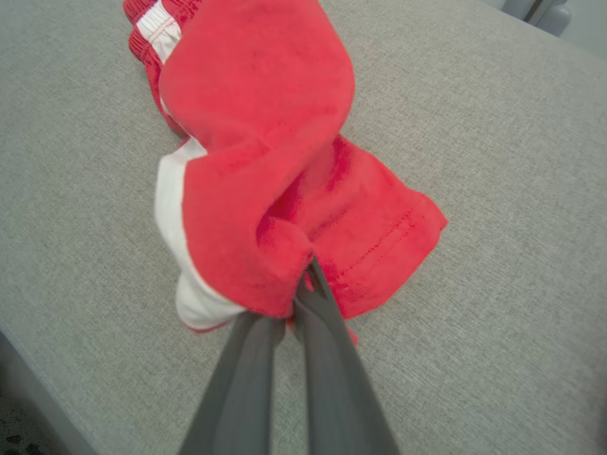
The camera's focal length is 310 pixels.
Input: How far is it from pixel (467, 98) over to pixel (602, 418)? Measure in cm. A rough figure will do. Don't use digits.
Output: Twenty-one centimetres.
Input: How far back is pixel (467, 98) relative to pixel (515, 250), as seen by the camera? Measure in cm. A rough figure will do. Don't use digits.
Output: Five centimetres.
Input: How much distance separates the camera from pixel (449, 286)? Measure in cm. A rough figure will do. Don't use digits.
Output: Eighteen centimetres.
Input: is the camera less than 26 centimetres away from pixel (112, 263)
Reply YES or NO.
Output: YES.
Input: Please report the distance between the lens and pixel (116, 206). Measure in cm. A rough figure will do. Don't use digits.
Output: Twenty centimetres.
